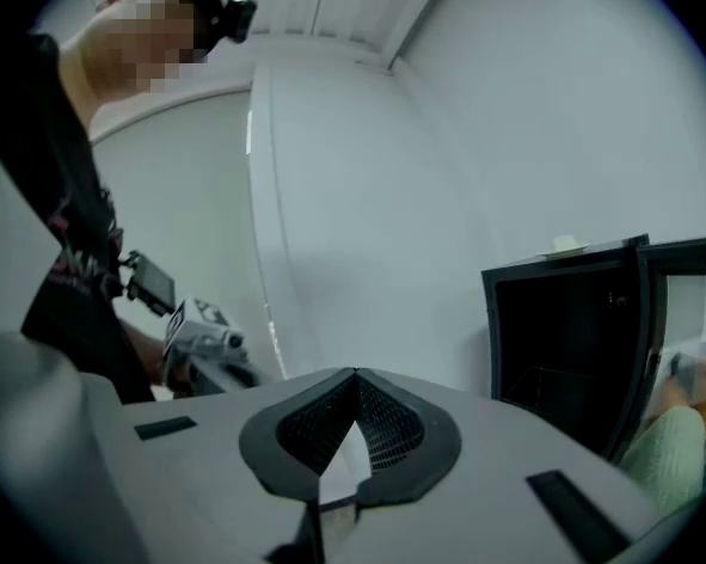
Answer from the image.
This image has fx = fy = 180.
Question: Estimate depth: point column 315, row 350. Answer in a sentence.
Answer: The estimated depth of point column 315, row 350 from the camera is 591 millimetres.

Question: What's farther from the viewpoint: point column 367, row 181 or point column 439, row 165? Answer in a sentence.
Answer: In terms of distance to the camera, between point column 367, row 181 and point column 439, row 165 the larger belongs to point column 439, row 165.

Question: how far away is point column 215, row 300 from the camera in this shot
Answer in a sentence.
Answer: Point column 215, row 300 lies at roughly 614 millimetres from the camera.

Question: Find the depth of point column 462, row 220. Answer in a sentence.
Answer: The picture puts point column 462, row 220 at a depth of 852 millimetres.

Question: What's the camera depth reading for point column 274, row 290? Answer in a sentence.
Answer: The camera is separated from point column 274, row 290 by 570 millimetres.

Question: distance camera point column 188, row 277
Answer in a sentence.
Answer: Point column 188, row 277 is at a depth of 587 millimetres.

